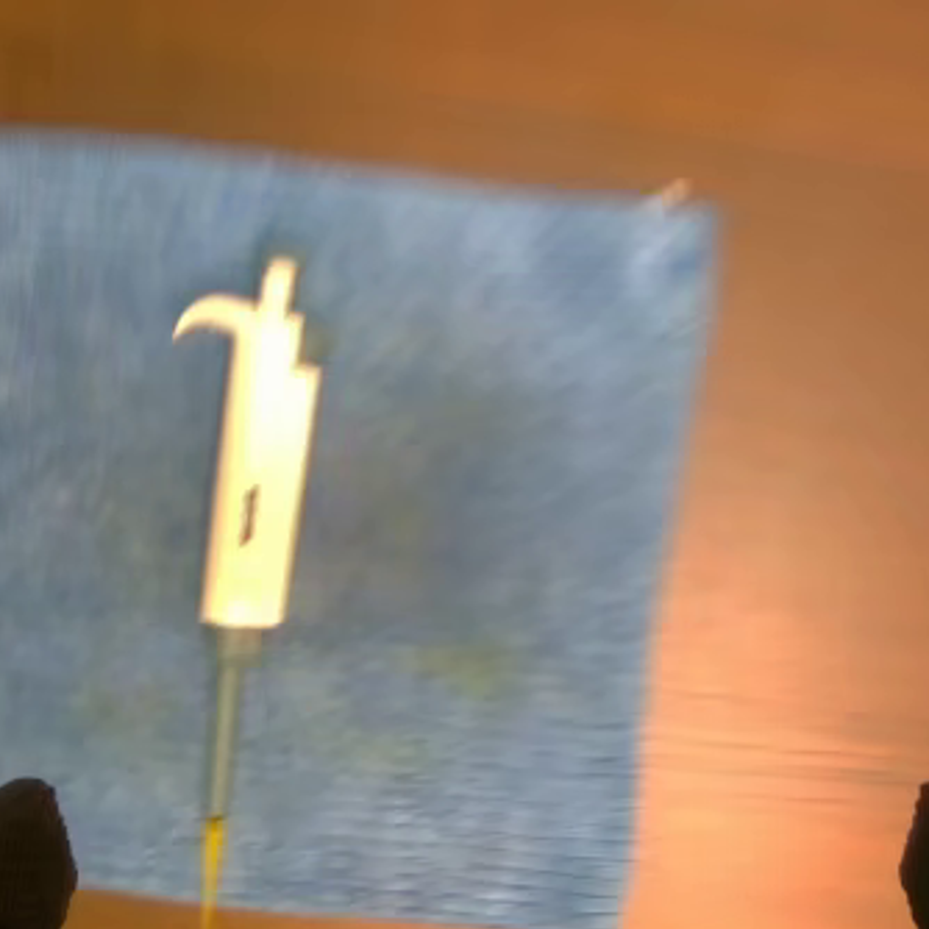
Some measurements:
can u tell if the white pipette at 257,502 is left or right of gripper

Left.

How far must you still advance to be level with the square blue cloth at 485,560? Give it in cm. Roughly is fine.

25 centimetres.

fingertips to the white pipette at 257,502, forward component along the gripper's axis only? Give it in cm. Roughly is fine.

23 centimetres.

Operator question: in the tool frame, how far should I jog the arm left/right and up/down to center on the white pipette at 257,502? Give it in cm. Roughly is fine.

Shift 9 centimetres left and 8 centimetres down.

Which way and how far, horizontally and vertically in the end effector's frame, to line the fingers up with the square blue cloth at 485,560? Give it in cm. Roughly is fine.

1 centimetre to the left, 11 centimetres down.

